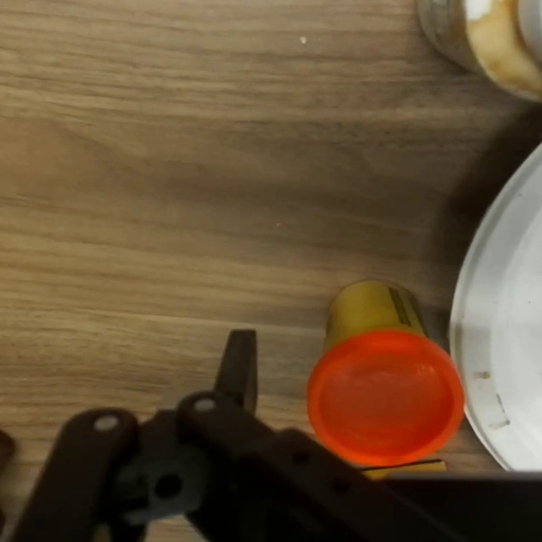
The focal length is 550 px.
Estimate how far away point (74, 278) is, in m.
0.225
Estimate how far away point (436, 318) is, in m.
0.226
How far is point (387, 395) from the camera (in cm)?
17.4
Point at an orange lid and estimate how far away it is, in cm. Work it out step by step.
Pixel: (385, 392)
Opposite edges: (307, 397), (463, 397)
Apparent span = 463 - 307 = 156 px
True span: about 4.9 cm
Distance from the camera = focal length * true span / apparent span = 550 * 4.9 / 156 = 17.3 cm
